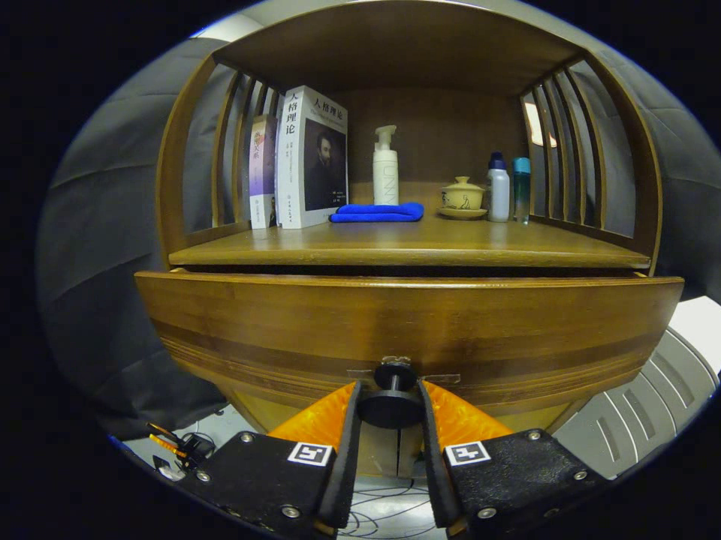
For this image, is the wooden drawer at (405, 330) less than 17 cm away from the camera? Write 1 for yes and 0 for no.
1

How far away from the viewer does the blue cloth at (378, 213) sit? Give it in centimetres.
37.2 cm

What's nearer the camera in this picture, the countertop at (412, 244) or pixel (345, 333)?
pixel (345, 333)

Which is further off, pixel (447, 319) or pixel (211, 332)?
pixel (211, 332)

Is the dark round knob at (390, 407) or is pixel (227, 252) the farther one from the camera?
pixel (227, 252)

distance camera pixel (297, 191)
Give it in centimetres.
32.4 cm

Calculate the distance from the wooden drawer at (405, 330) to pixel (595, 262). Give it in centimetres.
16.7 cm

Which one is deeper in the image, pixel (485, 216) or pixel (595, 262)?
pixel (485, 216)

